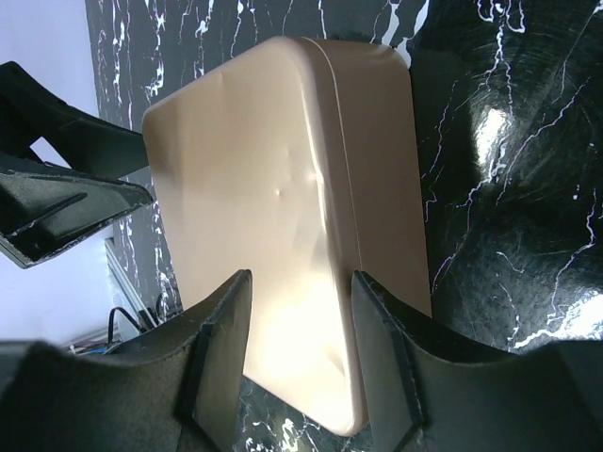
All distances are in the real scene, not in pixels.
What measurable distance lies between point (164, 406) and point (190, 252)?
200 mm

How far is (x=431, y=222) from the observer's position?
18.4 cm

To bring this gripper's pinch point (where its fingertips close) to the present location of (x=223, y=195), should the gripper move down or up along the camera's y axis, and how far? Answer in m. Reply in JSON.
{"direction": "up", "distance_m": 0.038}

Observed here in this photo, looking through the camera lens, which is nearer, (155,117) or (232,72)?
(232,72)

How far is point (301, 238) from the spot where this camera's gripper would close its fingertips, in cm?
1.8

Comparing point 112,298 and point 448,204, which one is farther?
point 112,298

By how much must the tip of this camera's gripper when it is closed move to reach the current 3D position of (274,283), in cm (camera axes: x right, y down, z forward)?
(-1.3, 0.7, 3.3)

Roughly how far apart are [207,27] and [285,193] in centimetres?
20.8

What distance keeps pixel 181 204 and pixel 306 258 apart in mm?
120

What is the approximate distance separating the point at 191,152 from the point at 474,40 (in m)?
0.153

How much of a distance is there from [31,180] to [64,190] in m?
0.017

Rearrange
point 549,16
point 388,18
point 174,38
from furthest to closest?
1. point 174,38
2. point 388,18
3. point 549,16

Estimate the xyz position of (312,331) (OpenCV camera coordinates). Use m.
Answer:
(0.003, 0.047, 0.169)

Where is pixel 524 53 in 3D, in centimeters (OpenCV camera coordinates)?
(8.2, -6.6, 13.6)

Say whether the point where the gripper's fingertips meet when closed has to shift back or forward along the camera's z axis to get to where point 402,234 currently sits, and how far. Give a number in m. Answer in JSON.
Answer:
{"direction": "forward", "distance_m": 0.024}

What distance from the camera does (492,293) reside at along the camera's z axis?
17.0 cm

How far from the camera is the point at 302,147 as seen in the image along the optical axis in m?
0.143

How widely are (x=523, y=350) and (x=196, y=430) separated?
152 mm

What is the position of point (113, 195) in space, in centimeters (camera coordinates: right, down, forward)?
(-11.7, -2.1, 22.4)

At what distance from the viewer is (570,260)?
0.466 ft

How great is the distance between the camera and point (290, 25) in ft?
0.730

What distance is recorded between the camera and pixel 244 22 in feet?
0.834

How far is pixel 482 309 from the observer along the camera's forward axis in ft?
0.574

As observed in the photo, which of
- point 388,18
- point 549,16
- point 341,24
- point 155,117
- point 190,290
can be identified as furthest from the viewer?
point 190,290

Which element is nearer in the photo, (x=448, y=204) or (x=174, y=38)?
(x=448, y=204)

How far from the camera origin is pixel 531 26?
0.434 feet

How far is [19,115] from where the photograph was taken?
25.6cm
